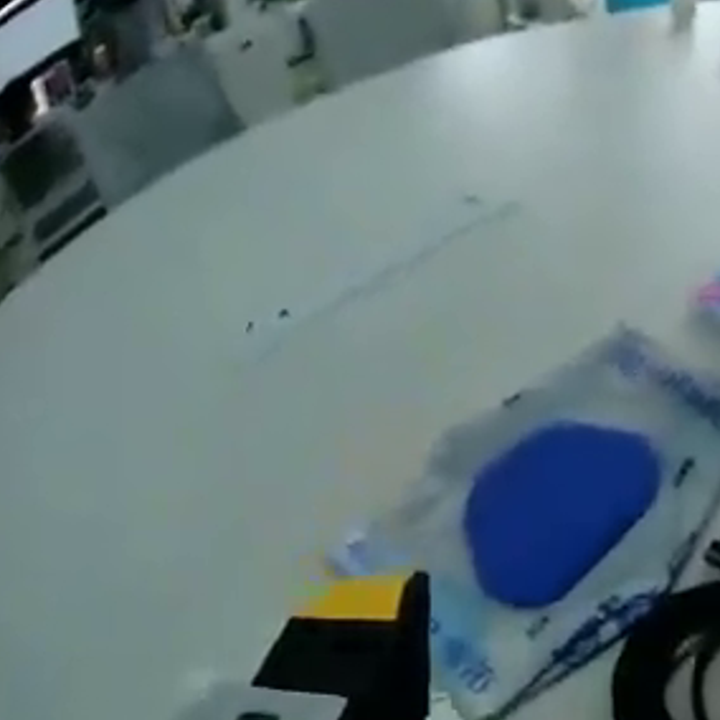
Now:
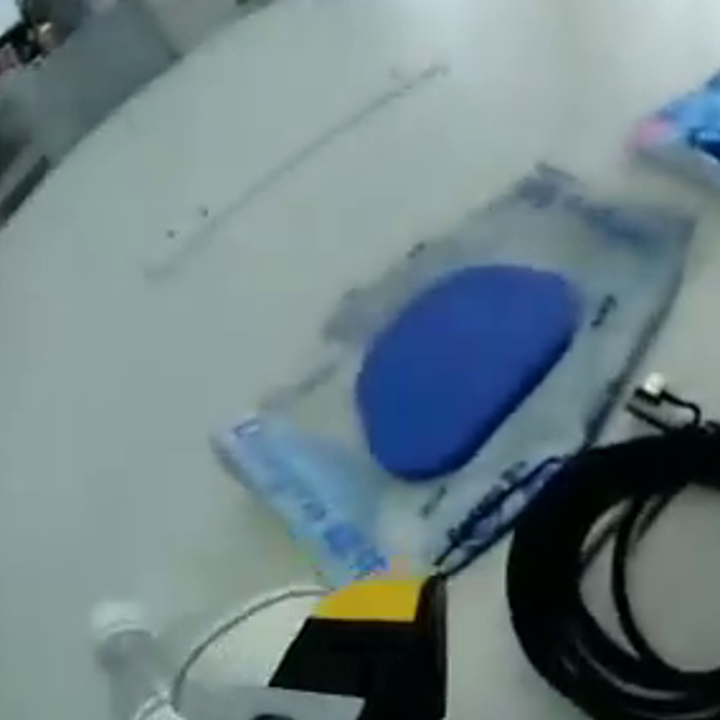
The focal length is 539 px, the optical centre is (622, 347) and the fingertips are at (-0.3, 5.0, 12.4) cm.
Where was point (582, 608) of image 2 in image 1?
[666, 714]
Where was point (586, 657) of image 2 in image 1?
out of view
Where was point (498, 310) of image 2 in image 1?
[591, 464]
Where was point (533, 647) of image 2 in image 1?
out of view
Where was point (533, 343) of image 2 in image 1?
[623, 496]
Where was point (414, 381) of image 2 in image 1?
[519, 519]
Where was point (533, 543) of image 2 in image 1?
[632, 661]
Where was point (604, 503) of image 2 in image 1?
[685, 632]
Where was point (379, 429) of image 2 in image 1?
[485, 559]
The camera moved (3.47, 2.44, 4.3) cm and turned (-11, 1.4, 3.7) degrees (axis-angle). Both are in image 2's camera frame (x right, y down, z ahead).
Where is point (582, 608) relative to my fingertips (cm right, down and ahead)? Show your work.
In image 1: (666, 714)
Lens distortion: too large to triangulate
Depth by eye ≈ 16.5 cm
Right of the camera ≈ -1.4 cm
Down from the camera ≈ 8.7 cm
Offset = (right, down, depth) - fingertips = (-1.4, 8.7, 16.5) - (-0.3, 5.0, 12.4) = (-1.1, 3.7, 4.1) cm
Between the fingers? no
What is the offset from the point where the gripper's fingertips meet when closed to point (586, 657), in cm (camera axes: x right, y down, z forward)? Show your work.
In image 1: out of view, so can't triangulate
Depth by eye ≈ 15.4 cm
Right of the camera ≈ -1.2 cm
Down from the camera ≈ 10.1 cm
Offset = (right, down, depth) - fingertips = (-1.2, 10.1, 15.4) - (-0.3, 5.0, 12.4) = (-0.9, 5.1, 3.0) cm
Between the fingers? no
